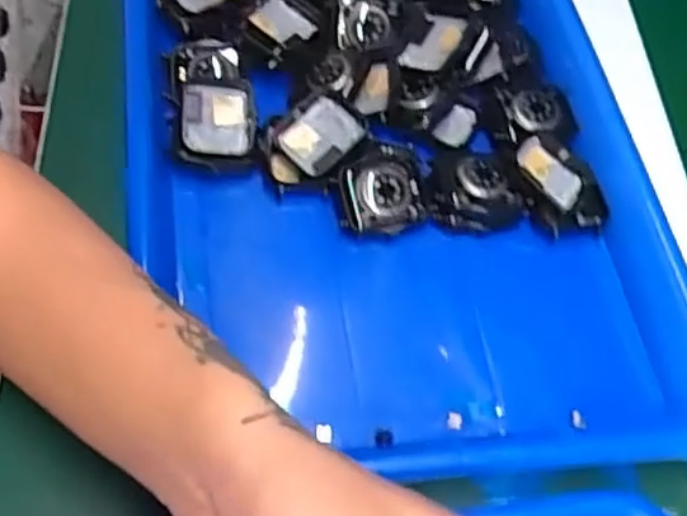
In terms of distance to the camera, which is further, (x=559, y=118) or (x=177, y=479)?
(x=559, y=118)

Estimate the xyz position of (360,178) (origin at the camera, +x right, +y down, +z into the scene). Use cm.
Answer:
(0.8, -3.8, 38.2)

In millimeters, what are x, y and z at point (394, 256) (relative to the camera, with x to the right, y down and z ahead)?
(24, -1, 392)

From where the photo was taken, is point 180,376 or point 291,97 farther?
point 291,97

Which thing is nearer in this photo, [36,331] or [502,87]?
[36,331]

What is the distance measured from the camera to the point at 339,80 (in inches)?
16.20

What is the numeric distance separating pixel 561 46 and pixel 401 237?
166 mm

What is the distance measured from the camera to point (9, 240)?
0.29 m

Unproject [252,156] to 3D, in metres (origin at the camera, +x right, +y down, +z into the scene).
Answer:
(-0.046, -0.051, 0.395)

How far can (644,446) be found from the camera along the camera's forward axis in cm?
33.1

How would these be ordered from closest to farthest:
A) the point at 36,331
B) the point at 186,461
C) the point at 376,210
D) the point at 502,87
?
1. the point at 186,461
2. the point at 36,331
3. the point at 376,210
4. the point at 502,87

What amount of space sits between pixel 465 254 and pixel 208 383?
18.7 centimetres

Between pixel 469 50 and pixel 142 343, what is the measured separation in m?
0.25

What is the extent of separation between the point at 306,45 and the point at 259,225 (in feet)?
0.33

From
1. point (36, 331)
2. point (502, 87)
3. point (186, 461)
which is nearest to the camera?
point (186, 461)

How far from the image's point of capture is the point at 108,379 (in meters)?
0.26

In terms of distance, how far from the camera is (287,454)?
22.9cm

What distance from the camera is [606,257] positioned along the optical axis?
1.323ft

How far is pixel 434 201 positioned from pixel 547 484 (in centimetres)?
14.0

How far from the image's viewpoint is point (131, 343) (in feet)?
0.87

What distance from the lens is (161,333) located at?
26.7 cm

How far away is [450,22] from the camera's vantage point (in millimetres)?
430

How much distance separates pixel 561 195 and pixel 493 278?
0.176 feet
